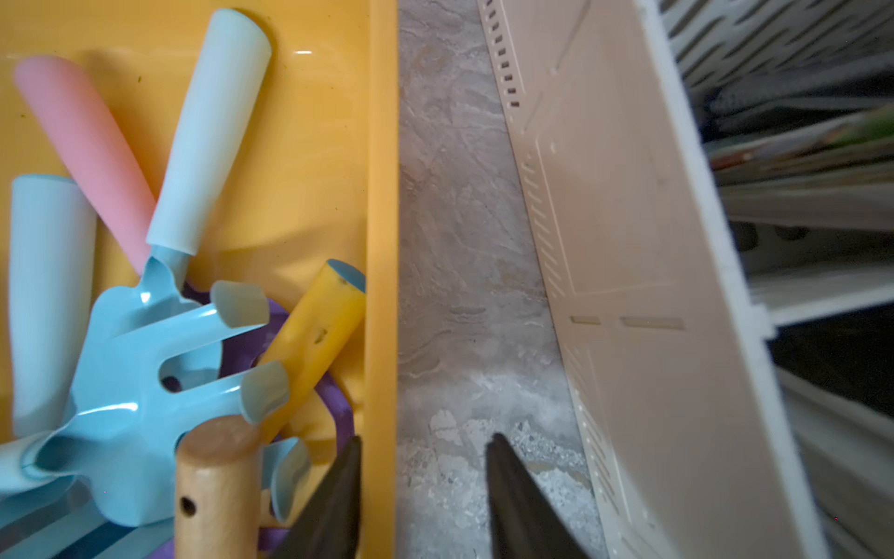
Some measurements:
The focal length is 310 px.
Operator: A pointer held at the pink handle located at (63, 99) should indicate the wooden handle located at (219, 451). Which way in the image does it aim horizontally, left or right?
Robot: right
Operator: Turning the picture a quarter turn counterclockwise, is the wooden handle located at (219, 451) then below or above the pink handle located at (63, 99)?
Robot: above
Operator: Cropping away the upper part of the picture bit by bit, which of the wooden handle located at (219, 451) or the pink handle located at (63, 99) is the last to remain?
Robot: the wooden handle
